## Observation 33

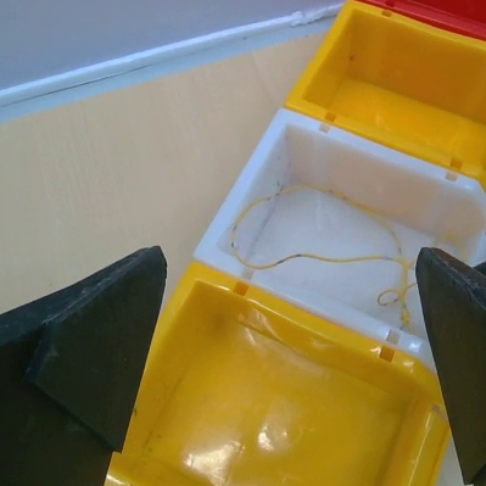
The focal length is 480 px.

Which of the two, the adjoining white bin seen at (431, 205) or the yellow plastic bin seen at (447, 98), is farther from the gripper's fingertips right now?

the yellow plastic bin

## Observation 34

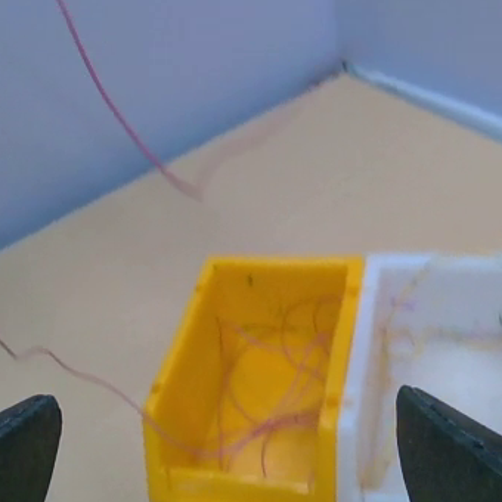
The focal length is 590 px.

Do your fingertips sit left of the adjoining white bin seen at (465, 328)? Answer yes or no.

yes

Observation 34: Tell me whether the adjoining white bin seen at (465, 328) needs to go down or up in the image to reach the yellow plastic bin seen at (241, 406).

down

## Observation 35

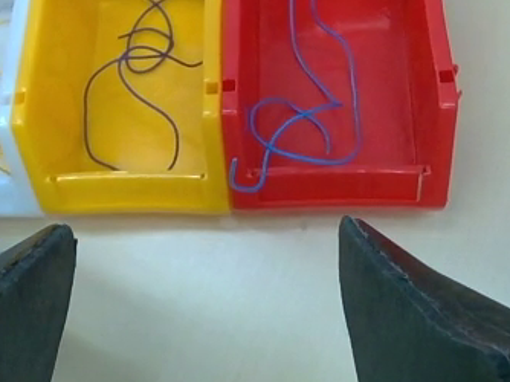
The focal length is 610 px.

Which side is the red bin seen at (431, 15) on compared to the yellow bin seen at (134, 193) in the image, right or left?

right

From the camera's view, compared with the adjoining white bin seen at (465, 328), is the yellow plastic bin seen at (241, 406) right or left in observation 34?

left

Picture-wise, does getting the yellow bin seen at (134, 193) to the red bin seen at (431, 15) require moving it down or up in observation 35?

up

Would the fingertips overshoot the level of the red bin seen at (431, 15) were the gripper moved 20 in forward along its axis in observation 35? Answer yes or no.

yes

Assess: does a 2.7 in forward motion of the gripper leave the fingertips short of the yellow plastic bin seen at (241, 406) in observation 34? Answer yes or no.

yes

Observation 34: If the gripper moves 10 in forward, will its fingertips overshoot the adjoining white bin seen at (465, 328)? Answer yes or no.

yes

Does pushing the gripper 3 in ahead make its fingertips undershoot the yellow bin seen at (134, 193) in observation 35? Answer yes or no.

yes

